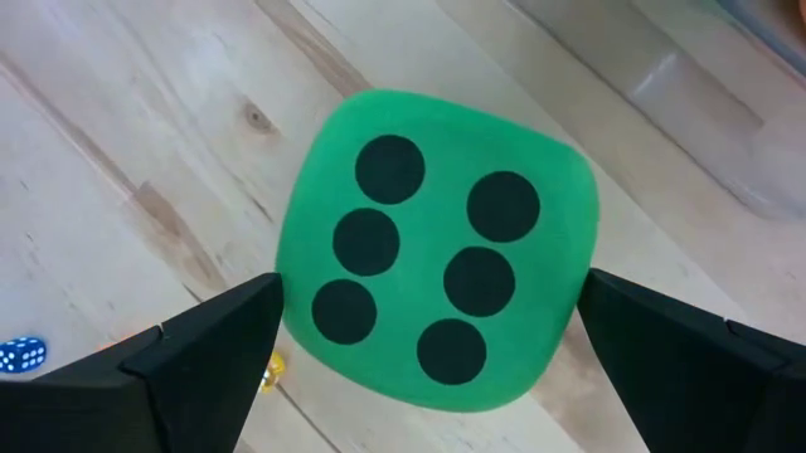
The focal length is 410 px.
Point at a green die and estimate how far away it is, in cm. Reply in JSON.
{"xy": [435, 252], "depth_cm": 10.1}
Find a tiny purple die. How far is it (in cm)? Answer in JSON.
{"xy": [23, 351], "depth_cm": 20.3}
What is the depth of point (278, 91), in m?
0.187
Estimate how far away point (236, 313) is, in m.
0.082
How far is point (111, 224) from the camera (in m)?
0.203
